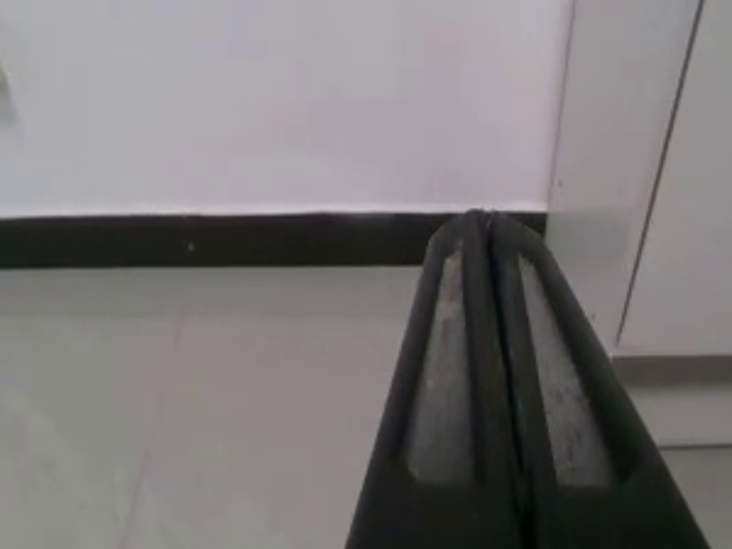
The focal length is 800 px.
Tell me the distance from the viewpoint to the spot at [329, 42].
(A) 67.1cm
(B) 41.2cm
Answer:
A
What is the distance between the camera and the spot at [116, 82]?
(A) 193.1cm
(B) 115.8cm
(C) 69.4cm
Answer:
C
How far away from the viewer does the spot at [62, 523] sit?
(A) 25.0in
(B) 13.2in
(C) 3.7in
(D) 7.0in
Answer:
A
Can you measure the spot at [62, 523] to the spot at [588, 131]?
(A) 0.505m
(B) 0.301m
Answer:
A
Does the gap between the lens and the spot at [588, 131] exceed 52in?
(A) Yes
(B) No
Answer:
B
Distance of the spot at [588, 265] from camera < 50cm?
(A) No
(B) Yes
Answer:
A
